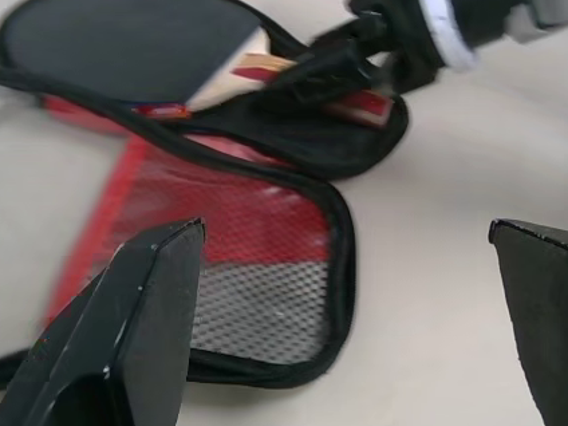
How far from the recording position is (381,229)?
0.874 ft

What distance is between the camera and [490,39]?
0.839 ft

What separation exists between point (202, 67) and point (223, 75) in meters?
0.02

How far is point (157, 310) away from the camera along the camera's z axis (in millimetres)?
73

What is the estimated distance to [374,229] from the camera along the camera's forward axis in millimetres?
266

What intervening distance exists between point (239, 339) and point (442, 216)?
0.13 metres

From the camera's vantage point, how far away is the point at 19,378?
2.47 inches

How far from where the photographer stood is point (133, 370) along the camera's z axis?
0.211 feet

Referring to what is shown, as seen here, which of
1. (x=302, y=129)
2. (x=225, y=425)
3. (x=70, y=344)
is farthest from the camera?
(x=302, y=129)

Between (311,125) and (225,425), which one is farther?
(311,125)

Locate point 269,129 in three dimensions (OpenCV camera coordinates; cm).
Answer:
(-0.7, -4.6, 28.8)

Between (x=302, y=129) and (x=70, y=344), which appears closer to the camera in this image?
(x=70, y=344)

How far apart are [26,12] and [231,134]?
0.19 metres

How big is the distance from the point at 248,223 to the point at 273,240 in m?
0.01

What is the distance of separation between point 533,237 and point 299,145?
0.658ft

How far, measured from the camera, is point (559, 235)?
8.4 centimetres

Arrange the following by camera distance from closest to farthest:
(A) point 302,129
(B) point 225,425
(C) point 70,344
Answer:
1. (C) point 70,344
2. (B) point 225,425
3. (A) point 302,129

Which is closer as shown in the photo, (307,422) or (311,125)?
(307,422)

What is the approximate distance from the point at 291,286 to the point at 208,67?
16.2cm

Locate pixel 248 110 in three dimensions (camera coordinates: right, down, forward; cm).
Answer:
(-1.9, -5.7, 29.5)

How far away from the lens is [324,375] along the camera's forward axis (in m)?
0.21

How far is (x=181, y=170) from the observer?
10.36 inches

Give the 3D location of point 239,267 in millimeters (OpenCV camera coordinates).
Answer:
(-19, 24, 233)
